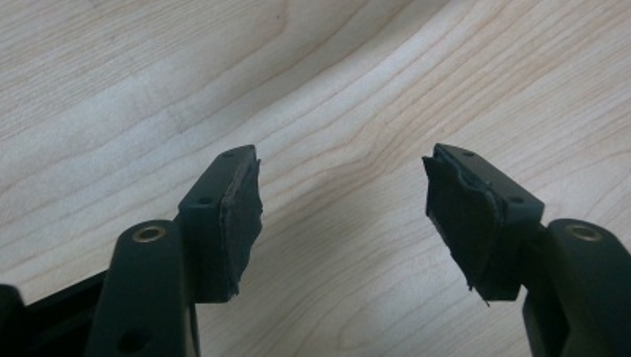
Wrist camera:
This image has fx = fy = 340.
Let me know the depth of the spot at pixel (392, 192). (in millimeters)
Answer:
The camera is 133 mm from the spot at pixel (392, 192).
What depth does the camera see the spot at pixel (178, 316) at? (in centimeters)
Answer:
5.4 cm, roughly.
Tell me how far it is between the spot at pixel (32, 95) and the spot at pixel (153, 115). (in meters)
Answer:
Just about 0.047 m.
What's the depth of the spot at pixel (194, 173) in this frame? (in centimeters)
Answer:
Close to 13.1 cm.
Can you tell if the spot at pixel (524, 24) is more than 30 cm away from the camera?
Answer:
No.
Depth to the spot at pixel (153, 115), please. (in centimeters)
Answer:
It's 13.3 cm away.
